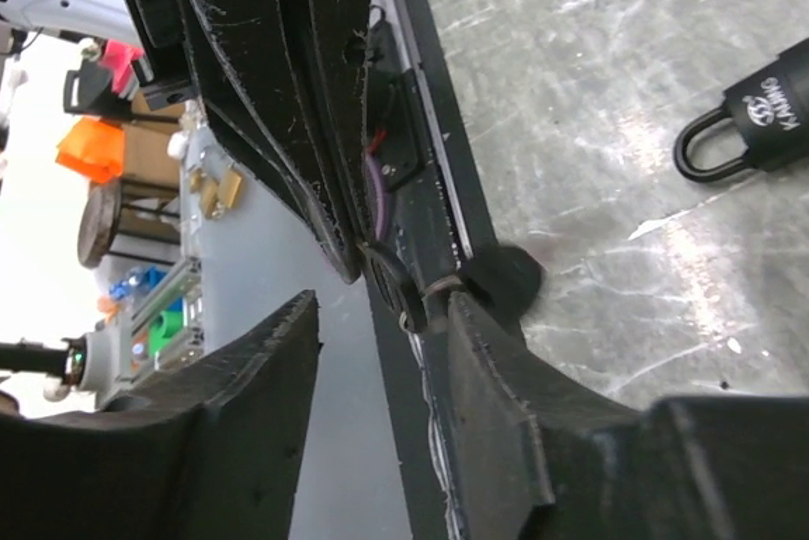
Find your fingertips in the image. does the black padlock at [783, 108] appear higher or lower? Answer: Higher
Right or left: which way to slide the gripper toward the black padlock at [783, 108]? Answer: Right
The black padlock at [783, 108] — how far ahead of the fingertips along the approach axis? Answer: Roughly 15.5 centimetres
